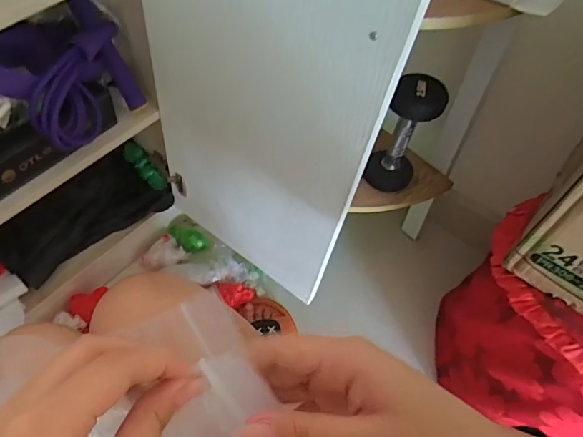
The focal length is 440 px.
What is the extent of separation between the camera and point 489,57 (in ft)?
2.528

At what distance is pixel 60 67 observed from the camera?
558mm

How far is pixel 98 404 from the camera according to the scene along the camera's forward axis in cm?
16.1

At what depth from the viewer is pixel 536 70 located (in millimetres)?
892

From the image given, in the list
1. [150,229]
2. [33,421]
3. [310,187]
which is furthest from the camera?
[150,229]

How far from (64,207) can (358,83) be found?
594mm

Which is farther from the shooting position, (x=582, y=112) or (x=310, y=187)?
(x=582, y=112)

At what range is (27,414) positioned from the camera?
143mm

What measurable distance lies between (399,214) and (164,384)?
0.947 meters

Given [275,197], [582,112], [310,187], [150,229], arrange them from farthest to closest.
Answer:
[150,229], [582,112], [275,197], [310,187]

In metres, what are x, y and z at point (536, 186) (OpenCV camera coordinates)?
(0.471, -0.063, 0.978)

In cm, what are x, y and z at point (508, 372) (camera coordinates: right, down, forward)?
(32.1, 23.5, 73.8)

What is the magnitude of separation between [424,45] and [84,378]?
809 mm

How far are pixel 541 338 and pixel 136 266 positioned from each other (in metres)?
0.739

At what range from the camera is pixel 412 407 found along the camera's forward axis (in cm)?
20.9

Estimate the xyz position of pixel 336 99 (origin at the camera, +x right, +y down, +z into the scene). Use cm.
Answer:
(4.5, -12.9, 49.8)

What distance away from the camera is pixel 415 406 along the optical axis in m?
0.209

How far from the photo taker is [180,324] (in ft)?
0.701

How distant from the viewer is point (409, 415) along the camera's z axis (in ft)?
0.687

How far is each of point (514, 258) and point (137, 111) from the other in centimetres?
60.8

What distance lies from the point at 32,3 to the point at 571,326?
2.551ft

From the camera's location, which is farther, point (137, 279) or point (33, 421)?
point (137, 279)

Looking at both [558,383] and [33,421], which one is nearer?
[33,421]
